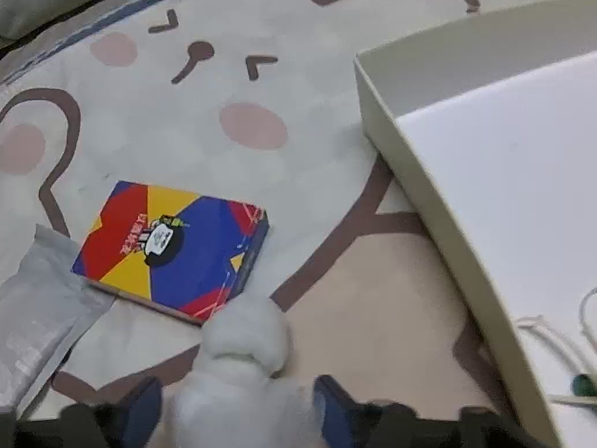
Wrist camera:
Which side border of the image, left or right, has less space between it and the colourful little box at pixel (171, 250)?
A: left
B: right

A

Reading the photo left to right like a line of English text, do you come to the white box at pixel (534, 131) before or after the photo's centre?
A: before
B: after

B

